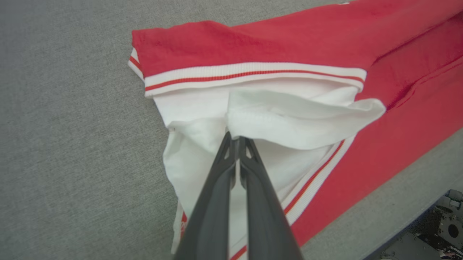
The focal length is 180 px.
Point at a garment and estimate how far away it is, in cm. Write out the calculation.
Location: (290, 78)
Edge pixels: (293, 13), (322, 228)
Size in the image = √((322 - 293)² + (228 - 13)²) = 217 px
Physical size ≈ 19.3 cm
Depth = focal length · physical size / size in the image = 180 · 19.3 / 217 = 16.0 cm
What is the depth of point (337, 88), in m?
0.143
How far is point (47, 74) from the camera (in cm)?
14.8
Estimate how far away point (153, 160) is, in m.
0.136
